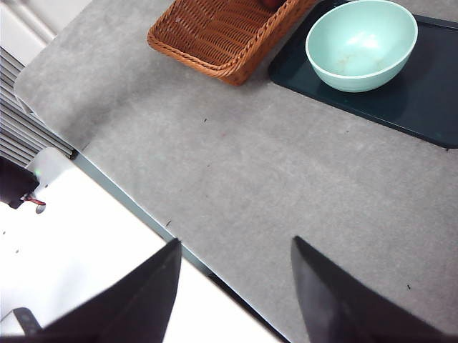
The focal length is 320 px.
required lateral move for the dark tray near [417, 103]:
Right.
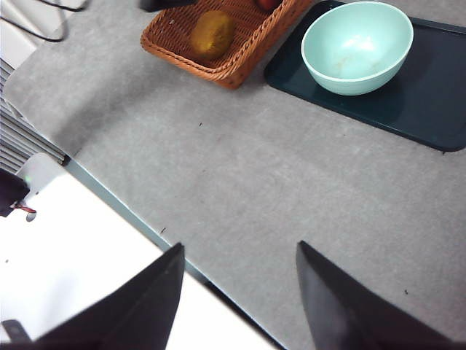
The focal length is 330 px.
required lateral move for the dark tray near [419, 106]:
Right.
